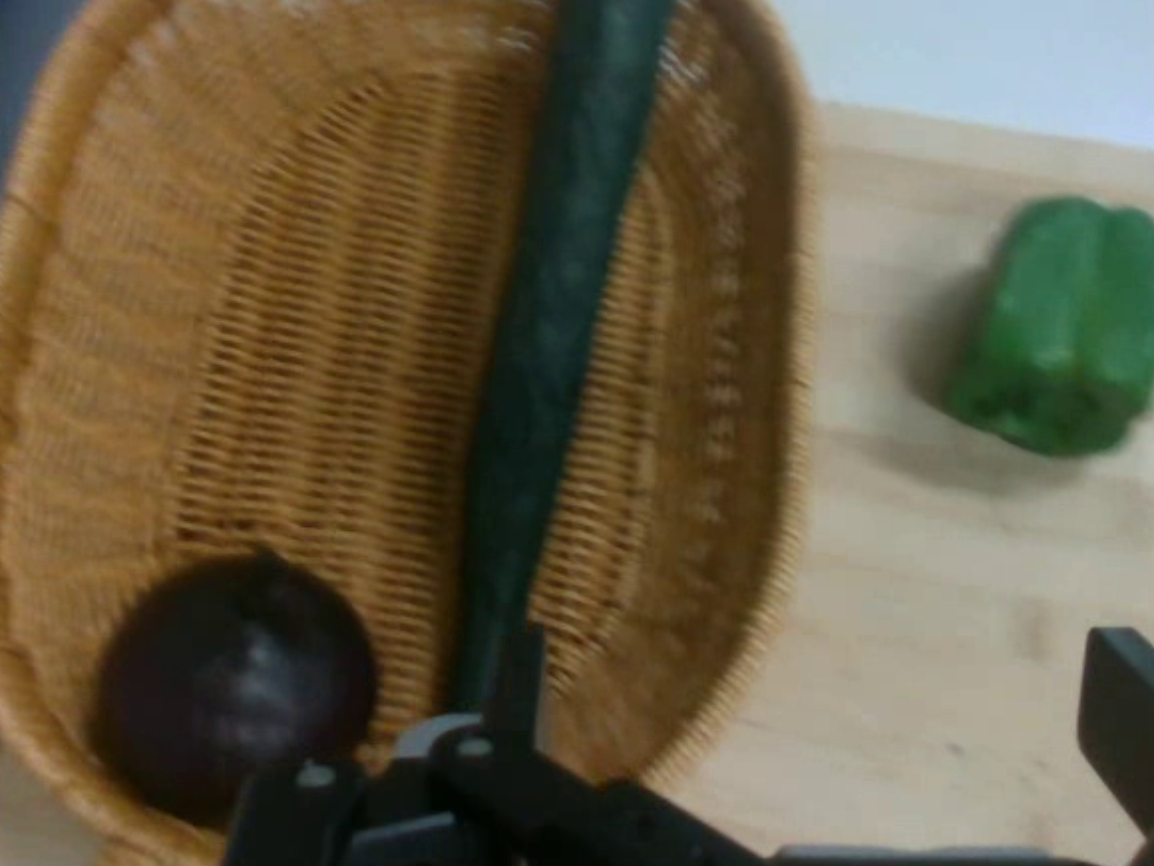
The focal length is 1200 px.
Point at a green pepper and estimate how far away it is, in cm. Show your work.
Pixel: (1069, 325)
Opposite edges: (1021, 446), (1125, 207)
Size in the image = √((1125 - 1021)² + (446 - 207)²) = 261 px
Real size ≈ 8.8 cm
Distance from the camera = focal length × real size / size in the image = 1200 × 8.8 / 261 = 40.5 cm
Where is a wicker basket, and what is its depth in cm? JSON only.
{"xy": [90, 265], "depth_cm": 42.2}
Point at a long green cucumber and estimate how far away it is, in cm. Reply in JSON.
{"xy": [558, 305], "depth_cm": 38.2}
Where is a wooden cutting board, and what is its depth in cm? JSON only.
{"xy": [926, 626], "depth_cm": 42.0}
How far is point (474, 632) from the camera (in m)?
0.388
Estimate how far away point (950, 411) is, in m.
0.447
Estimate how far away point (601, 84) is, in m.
0.381
